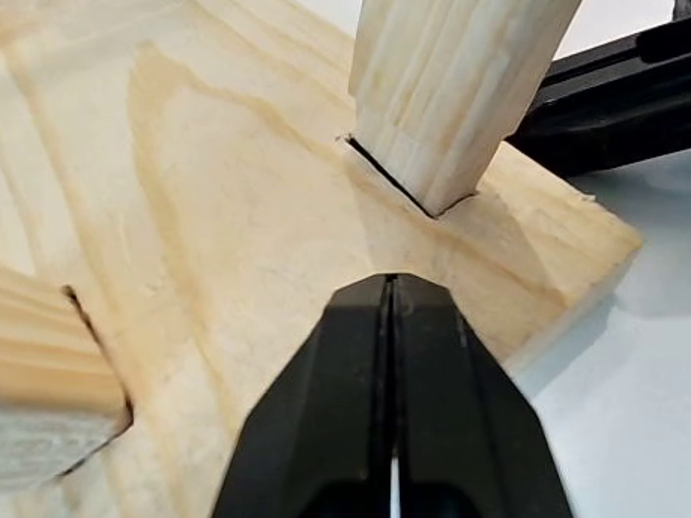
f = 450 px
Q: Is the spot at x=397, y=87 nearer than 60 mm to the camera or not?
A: No
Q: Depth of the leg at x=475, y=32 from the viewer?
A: 84 mm
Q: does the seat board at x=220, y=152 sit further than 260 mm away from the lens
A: No
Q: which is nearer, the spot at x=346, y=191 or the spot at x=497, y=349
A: The spot at x=497, y=349
